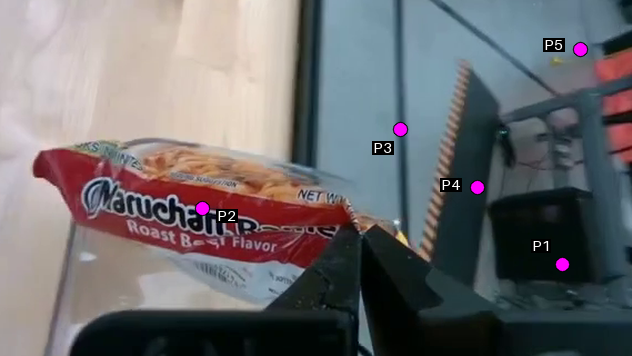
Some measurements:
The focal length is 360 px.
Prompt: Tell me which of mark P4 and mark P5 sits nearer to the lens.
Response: mark P4

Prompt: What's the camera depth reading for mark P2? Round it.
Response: 0.1 metres

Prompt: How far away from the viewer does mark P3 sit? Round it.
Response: 1.8 metres

